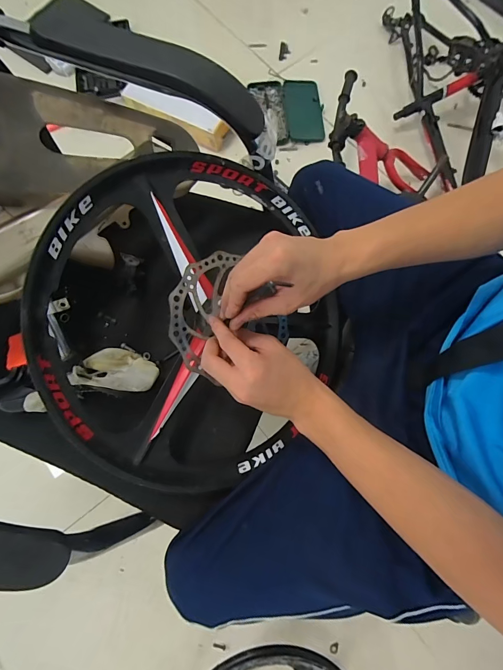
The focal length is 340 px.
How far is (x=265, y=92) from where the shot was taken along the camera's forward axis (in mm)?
1166

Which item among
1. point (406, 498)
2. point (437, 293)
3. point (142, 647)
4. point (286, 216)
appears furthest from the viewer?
point (142, 647)

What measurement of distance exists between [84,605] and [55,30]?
101.6 centimetres

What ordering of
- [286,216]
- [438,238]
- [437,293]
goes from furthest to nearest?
1. [286,216]
2. [437,293]
3. [438,238]

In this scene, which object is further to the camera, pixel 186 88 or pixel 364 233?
pixel 186 88

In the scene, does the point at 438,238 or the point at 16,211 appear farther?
the point at 16,211

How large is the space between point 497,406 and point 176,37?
154.7 cm

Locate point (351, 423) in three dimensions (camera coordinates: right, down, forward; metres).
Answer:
(0.097, 0.085, 0.326)

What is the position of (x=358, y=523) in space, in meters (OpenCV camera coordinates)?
(0.120, 0.211, 0.380)

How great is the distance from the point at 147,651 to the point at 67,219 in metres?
0.927

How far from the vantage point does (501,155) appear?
113.8cm

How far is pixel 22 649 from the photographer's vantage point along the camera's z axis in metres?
0.728

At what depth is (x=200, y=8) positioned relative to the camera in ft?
4.219

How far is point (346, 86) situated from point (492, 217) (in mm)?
914

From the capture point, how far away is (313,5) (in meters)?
1.273

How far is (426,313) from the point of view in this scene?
0.436m

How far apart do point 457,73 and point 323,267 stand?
3.701 ft

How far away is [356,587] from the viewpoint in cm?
35.0

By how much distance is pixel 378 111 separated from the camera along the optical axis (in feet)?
4.065

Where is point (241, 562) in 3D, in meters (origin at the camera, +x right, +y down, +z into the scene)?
(-0.011, 0.247, 0.369)

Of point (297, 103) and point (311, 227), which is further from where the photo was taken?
point (297, 103)

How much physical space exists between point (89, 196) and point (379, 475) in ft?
1.312

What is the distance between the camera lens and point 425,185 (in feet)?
3.215
